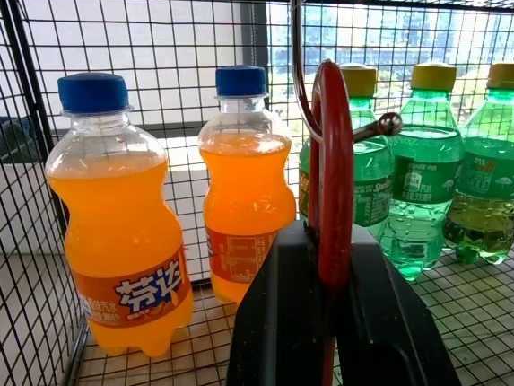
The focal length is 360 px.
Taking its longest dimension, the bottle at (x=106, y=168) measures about 0.161 m.
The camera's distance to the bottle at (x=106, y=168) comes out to 0.174 m.
